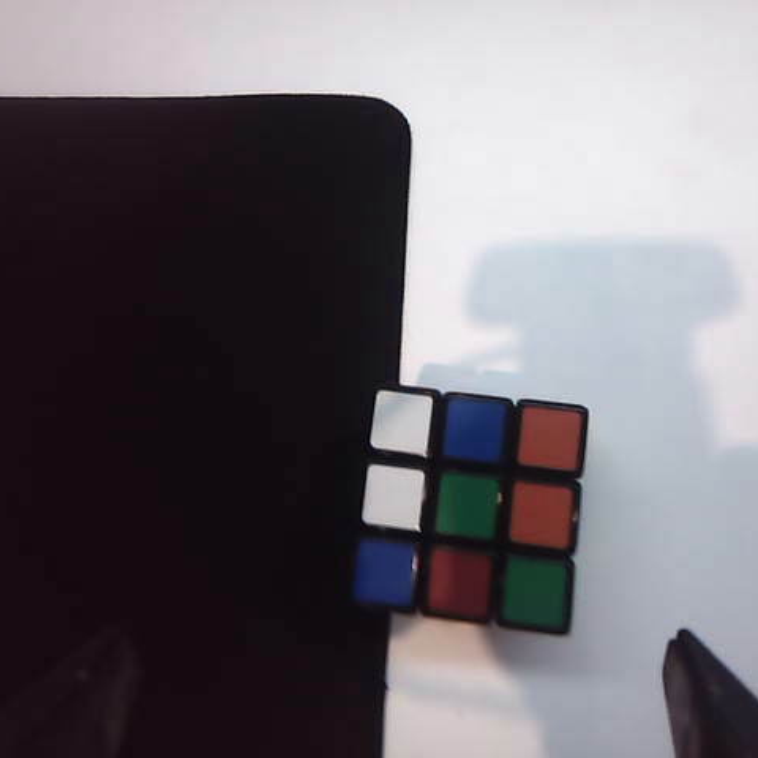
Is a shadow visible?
Yes, a shadow falls on the right side of the picture.
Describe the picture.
A puzzle cube with colored squares sits at the edge of a black, round-cornered item on a white surface, with dark gripper tips at the bottom.
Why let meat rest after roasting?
Resting lets the juices settle so the meat stays moist when cut.
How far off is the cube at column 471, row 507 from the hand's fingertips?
~8.6 centimeters
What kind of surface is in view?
A plain white surface
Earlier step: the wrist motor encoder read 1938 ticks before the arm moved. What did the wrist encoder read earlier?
1938 ticks
